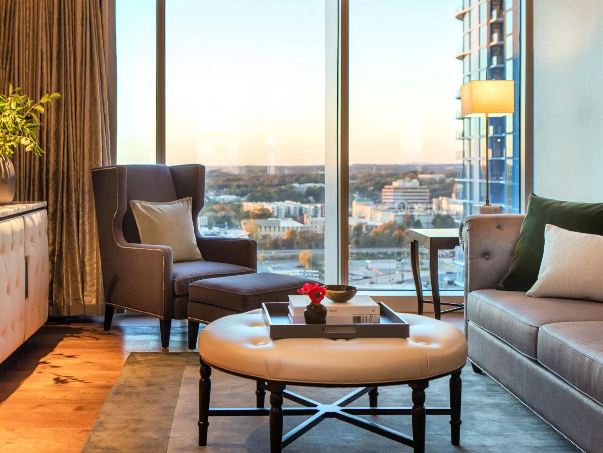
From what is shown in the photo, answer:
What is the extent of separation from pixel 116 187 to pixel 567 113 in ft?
10.1

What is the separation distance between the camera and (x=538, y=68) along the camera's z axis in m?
4.73

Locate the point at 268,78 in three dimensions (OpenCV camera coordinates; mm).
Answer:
(-249, -1114, 4746)

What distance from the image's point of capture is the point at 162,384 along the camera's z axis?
2.99 m

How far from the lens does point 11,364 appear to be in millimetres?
3344

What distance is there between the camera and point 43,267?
3.86 metres

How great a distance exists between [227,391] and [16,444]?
35.6 inches

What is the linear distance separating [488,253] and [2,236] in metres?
2.35

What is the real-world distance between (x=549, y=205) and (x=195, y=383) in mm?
1915

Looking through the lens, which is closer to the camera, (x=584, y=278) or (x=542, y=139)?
(x=584, y=278)

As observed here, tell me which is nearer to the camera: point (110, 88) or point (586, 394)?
point (586, 394)

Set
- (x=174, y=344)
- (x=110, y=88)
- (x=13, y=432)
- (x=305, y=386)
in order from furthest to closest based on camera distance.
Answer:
1. (x=110, y=88)
2. (x=174, y=344)
3. (x=13, y=432)
4. (x=305, y=386)

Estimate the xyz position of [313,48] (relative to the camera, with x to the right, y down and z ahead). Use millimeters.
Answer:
(93, -1346, 4770)

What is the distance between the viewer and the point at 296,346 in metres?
1.99

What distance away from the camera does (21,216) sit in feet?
11.0

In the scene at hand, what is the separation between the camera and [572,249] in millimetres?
2734

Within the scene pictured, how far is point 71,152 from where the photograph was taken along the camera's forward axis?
14.1ft

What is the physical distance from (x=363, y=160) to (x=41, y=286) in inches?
95.6

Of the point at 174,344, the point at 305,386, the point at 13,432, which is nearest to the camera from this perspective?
the point at 305,386

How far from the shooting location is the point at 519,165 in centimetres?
486

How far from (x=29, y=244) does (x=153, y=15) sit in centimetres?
204

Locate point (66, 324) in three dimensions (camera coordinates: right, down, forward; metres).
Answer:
(-1.60, 0.67, 4.29)
